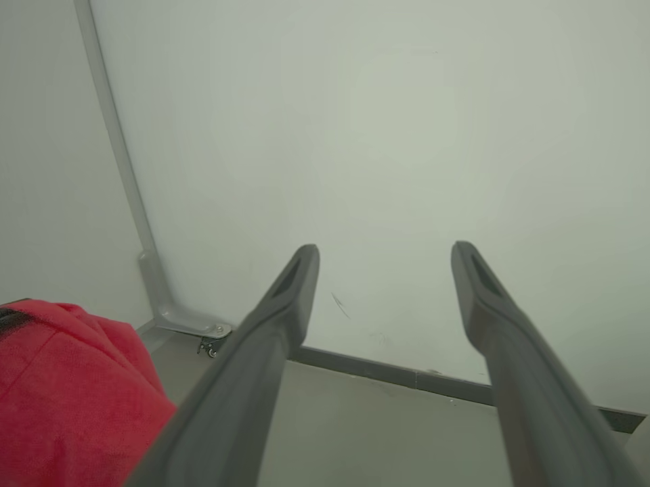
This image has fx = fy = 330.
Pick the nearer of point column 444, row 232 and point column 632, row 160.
point column 632, row 160
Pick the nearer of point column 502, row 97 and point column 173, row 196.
point column 502, row 97
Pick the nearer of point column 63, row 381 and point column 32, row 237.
point column 63, row 381
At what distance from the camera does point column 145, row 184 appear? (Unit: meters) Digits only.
0.839
